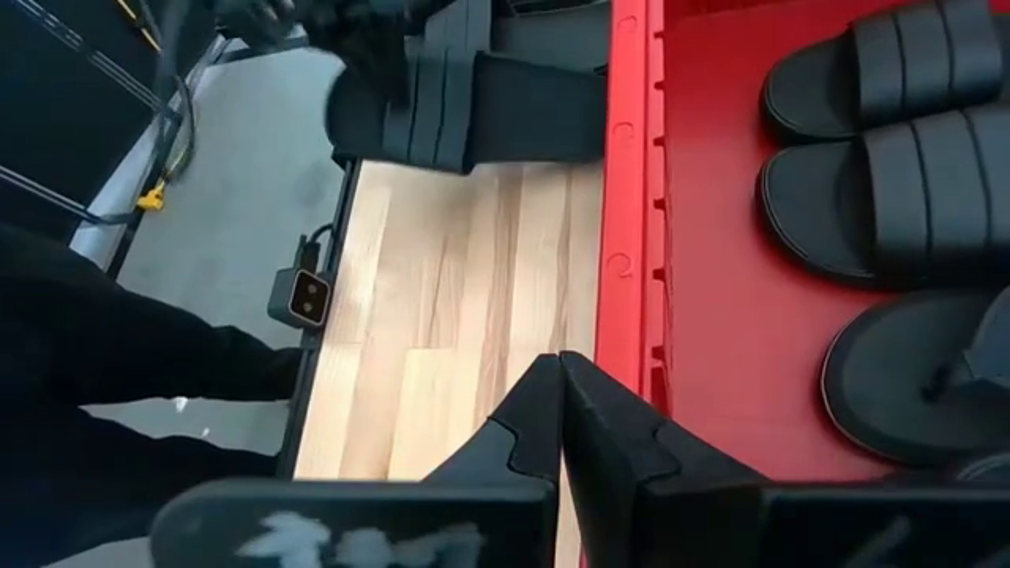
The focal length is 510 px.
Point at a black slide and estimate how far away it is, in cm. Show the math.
Pixel: (886, 204)
Endpoints: (882, 128), (891, 287)
Size in the image = sqrt((891 - 882)**2 + (287 - 128)**2) = 159 px
Physical size ~ 10.6 cm
Distance from the camera = focal length * physical size / size in the image = 510 * 10.6 / 159 = 34.0 cm
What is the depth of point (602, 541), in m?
0.08
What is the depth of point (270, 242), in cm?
174.6
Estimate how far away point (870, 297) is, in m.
0.35
